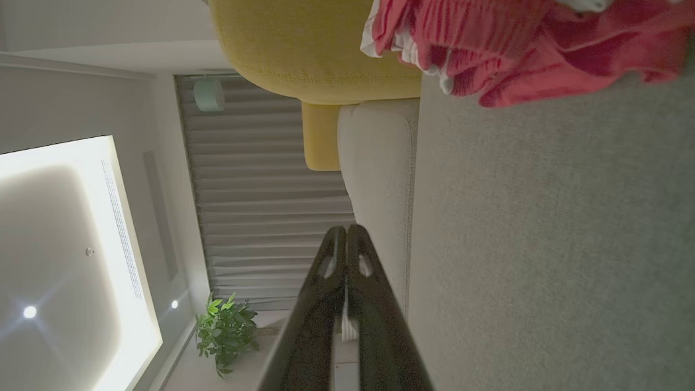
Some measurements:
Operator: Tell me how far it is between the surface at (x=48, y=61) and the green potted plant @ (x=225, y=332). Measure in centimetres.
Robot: ~285.6 centimetres
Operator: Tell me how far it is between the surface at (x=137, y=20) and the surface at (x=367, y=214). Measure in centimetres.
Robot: ~168.0 centimetres
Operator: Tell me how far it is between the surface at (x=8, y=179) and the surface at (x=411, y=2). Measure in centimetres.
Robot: ~279.6 centimetres
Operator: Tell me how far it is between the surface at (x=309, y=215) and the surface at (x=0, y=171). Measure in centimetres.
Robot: ~282.7 centimetres
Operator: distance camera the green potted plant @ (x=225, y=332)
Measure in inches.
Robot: ~138.1 inches
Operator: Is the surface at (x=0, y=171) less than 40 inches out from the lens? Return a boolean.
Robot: False
